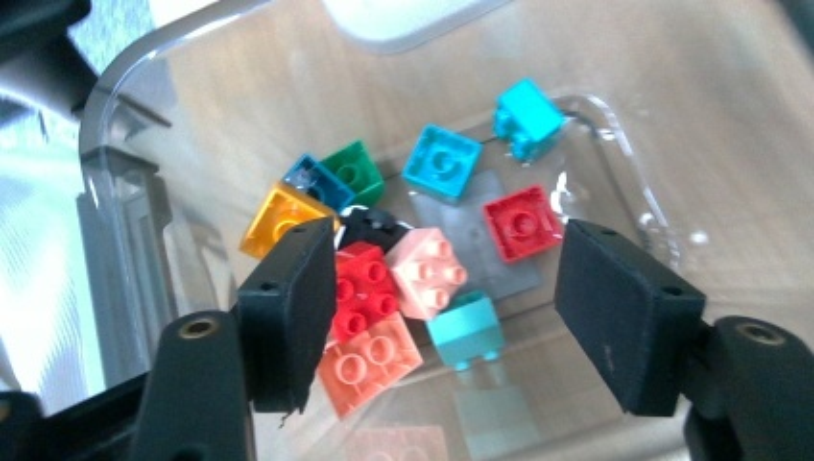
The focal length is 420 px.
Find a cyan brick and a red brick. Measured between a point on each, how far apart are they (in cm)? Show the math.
Cyan brick: pixel (442, 164), depth ≈ 22.8 cm
Red brick: pixel (521, 223), depth ≈ 21.4 cm
Difference in the image plane ≈ 5.1 cm
Depth difference = 22.8 − 21.4 = 1.4 cm
Distance = √(difference in the image plane² + depth difference²) = √(5.1² + 1.4²) = 5.3 cm
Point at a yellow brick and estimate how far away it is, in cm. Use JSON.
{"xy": [277, 219], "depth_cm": 18.1}
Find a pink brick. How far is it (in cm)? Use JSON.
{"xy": [427, 271], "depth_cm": 19.0}
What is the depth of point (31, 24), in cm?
34.3
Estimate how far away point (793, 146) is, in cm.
22.3
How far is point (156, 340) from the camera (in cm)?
13.3
